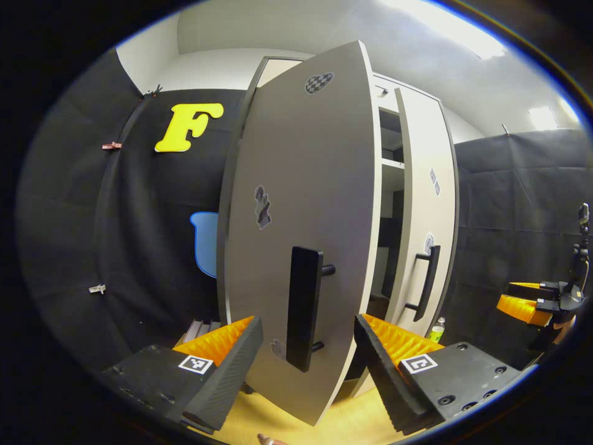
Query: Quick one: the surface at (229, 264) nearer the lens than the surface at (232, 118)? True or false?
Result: true
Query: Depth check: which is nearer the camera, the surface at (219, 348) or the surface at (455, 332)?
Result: surface at (219, 348)
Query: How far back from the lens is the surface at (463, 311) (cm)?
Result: 69.5
